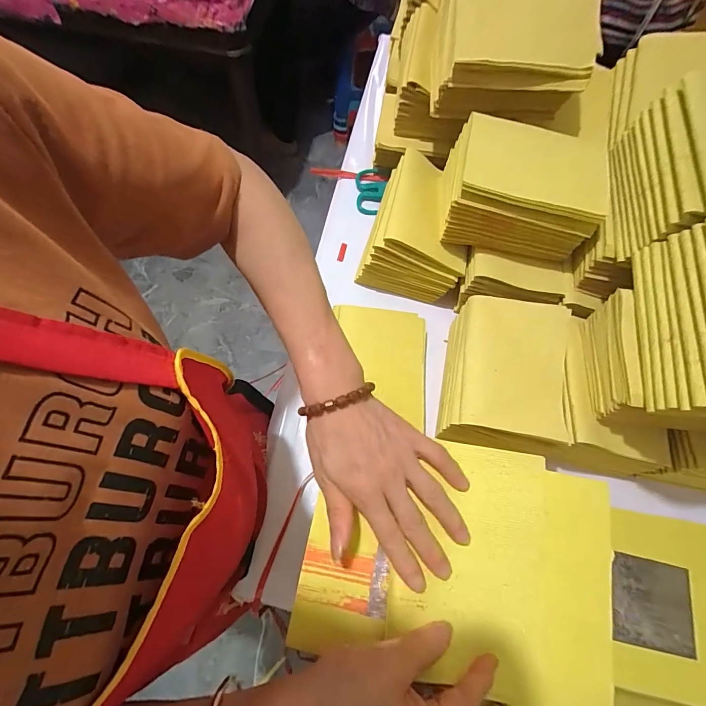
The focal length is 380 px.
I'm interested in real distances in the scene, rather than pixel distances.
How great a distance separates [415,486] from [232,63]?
1400 millimetres

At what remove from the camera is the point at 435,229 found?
0.588 metres

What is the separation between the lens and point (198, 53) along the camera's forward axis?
3.794 ft

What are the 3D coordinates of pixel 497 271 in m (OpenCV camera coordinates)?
(0.183, -0.104, 0.476)

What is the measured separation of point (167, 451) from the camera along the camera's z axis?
0.675ft

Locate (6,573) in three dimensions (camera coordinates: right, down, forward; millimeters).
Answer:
(-128, 81, 139)

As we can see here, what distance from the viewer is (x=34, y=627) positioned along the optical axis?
0.484 feet

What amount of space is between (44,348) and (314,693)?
23.2 cm

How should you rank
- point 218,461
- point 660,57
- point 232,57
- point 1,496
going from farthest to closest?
point 232,57 > point 660,57 > point 218,461 > point 1,496

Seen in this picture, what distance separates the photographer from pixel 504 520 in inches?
11.51

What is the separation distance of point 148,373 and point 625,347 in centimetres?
41.5

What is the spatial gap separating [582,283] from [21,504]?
53.4 cm

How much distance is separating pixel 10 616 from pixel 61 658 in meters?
0.030

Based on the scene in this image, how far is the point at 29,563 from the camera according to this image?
14.6 centimetres

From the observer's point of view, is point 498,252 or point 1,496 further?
point 498,252

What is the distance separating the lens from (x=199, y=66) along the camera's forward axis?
1200 millimetres

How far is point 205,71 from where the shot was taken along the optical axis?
3.987 ft

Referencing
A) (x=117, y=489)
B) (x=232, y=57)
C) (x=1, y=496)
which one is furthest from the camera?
(x=232, y=57)

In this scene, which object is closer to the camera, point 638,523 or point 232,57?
point 638,523

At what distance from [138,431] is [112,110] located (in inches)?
7.10

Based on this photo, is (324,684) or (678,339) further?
(678,339)

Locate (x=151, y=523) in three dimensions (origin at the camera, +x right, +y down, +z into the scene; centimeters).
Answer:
(-10.6, 9.0, 19.8)

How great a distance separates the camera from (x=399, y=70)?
64.3 cm
